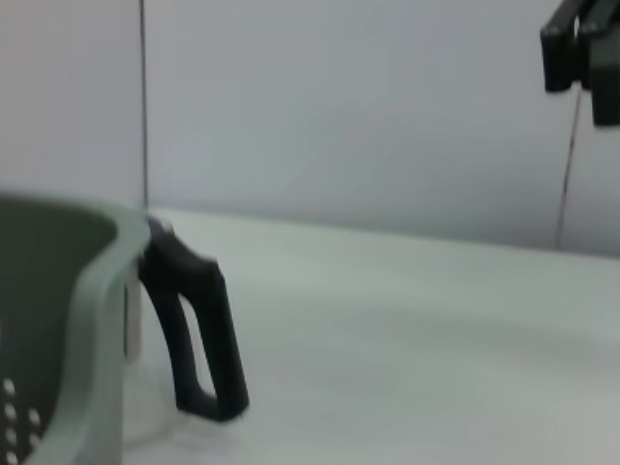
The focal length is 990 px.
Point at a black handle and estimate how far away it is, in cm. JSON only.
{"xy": [175, 274], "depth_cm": 50.8}
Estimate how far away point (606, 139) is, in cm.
85.1
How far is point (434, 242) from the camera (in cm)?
88.3
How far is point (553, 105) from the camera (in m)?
0.848
